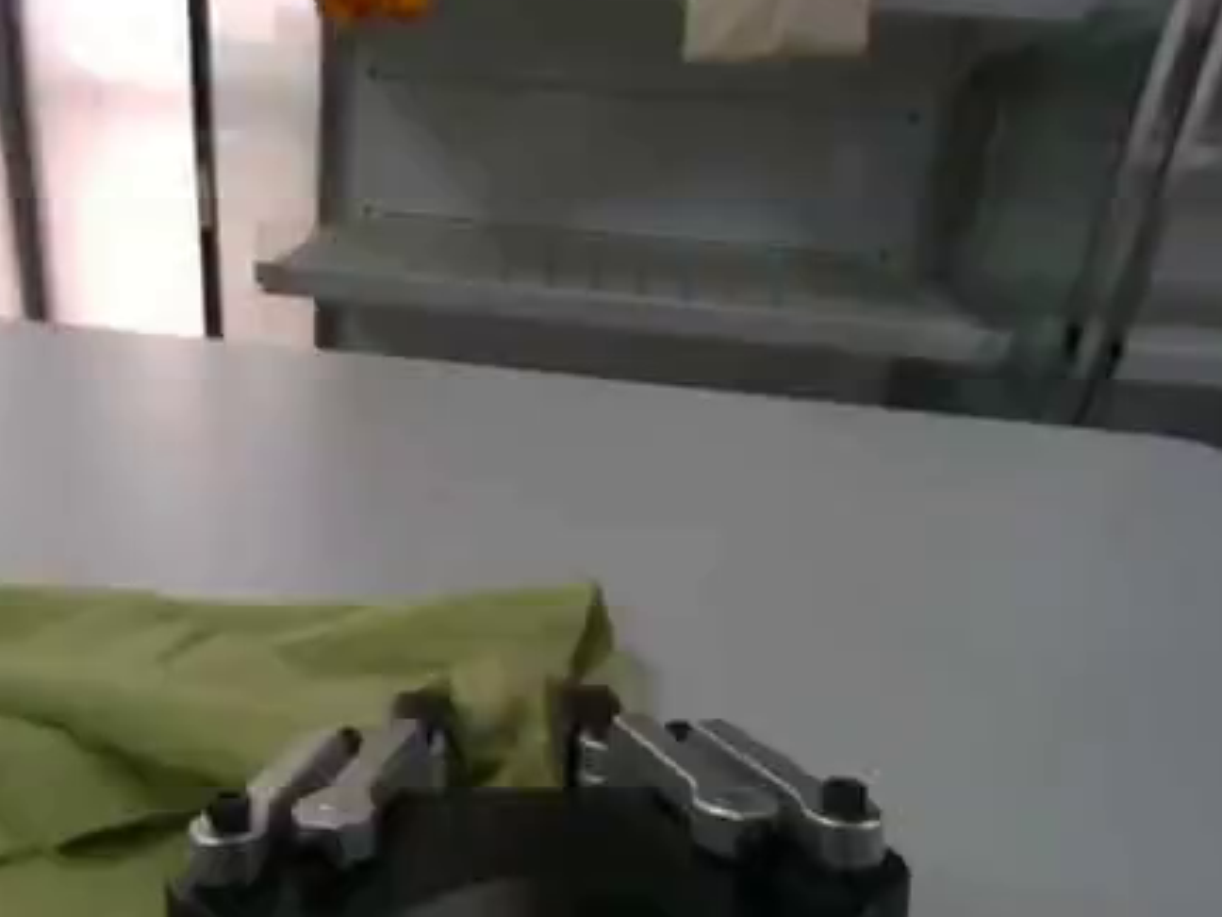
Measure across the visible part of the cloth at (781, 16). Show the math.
Physical size ≈ 18.9 cm
Endpoints: (685, 16), (869, 16)
Size in pixels = 869 - 685 = 184 px
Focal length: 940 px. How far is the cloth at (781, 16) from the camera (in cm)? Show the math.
Depth = focal length × physical size / size in pixels = 940 × 18.9 / 184 = 96.6 cm
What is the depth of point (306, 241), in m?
1.272
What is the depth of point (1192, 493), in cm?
50.0
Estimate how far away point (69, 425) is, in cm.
48.1
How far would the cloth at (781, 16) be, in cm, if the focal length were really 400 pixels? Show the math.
Depth = focal length × physical size / size in pixels = 400 × 18.9 / 184 = 41.1 cm
